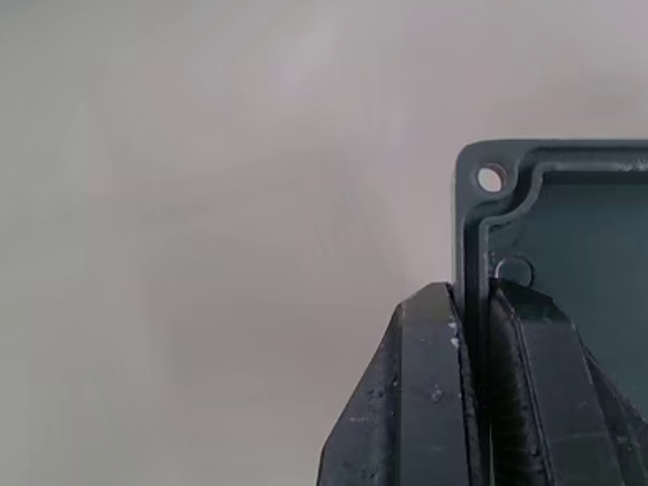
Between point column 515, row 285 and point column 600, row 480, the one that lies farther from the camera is point column 515, row 285.
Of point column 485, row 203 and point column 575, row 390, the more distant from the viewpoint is point column 485, row 203.
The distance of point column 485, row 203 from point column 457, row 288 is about 13 mm.
